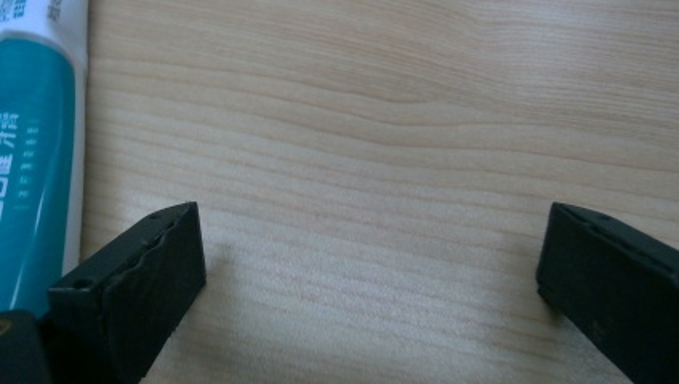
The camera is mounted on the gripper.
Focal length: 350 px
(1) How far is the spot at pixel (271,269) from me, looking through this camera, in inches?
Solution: 3.9
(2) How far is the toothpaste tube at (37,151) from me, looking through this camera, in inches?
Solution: 3.7
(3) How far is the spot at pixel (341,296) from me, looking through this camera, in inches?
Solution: 3.7
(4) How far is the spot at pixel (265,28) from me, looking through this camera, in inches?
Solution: 5.6
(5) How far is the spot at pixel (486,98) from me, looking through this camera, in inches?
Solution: 4.9
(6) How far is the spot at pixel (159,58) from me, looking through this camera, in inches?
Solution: 5.3
